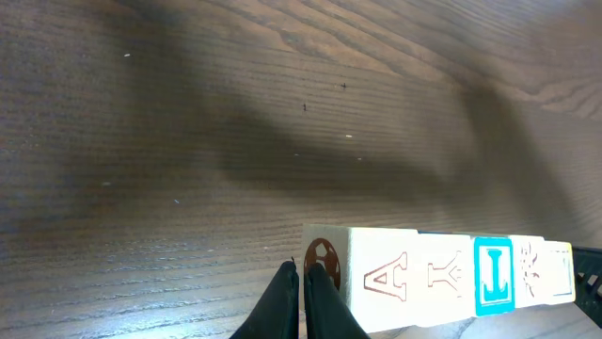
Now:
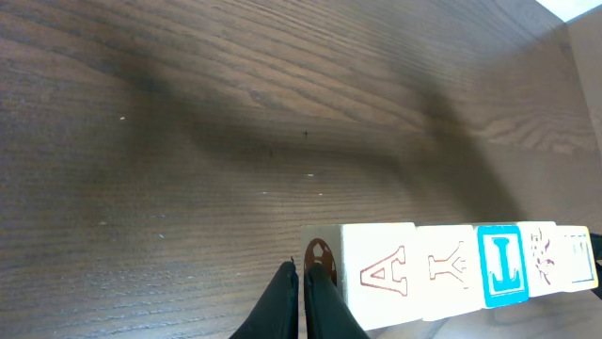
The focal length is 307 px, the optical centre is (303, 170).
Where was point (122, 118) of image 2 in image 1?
[127, 54]
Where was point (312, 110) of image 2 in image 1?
[352, 59]
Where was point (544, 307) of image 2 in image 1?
hidden
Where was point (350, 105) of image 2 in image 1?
[394, 56]
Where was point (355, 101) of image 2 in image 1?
[400, 51]
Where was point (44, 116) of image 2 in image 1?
[27, 46]
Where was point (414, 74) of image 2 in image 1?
[465, 24]
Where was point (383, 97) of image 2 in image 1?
[431, 49]
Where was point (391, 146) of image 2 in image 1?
[438, 107]
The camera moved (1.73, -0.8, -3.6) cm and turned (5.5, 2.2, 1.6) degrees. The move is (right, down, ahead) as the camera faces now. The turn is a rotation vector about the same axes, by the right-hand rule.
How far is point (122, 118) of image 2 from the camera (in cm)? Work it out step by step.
In image 1: (127, 54)
Lens distortion: small
Without the rotation = (127, 54) rotated by (-5.5, -2.2, -1.6) degrees = (114, 89)
Disparity in y = 89 − 118 = -29 px
Pixels from centre = 89 − 170 = -81 px
Depth = (focal length × move down − pixels from centre × move ahead) / disparity = (307 × (-0.8) − (-81) × (-3.6)) / (-29) = (-245.6 − 291.6) / (-29) = -537.2 / (-29) = 18.5 cm
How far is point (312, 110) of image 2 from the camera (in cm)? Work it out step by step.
In image 1: (352, 59)
Lens distortion: small
Without the rotation = (352, 59) rotated by (-5.5, -2.2, -1.6) degrees = (336, 91)
Disparity in x = 336 − 312 = 24 px
Pixels from centre = 336 − 303 = 33 px
Depth = (focal length × move right − pixels from centre × move ahead) / disparity = (307 × 1.73 − 33 × (-3.6)) / 24 = (531.11 − (-118.8)) / 24 = 649.91 / 24 = 27.1 cm
